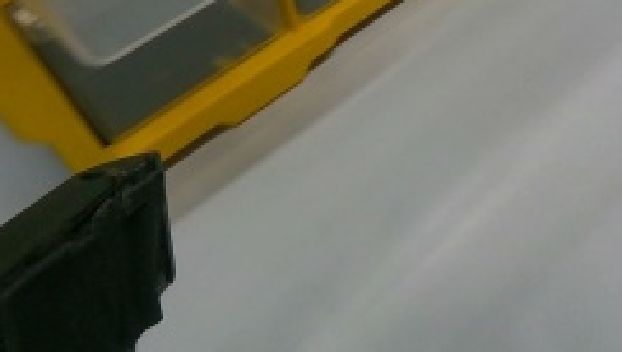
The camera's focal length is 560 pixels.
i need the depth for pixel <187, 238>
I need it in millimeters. 268 millimeters.
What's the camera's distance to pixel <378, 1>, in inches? 13.2 inches.
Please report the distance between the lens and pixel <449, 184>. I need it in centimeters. 25.4 centimeters.
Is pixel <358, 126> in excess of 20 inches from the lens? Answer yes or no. No.
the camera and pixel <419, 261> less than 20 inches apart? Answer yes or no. Yes.
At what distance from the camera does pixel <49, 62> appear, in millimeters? 237 millimeters.
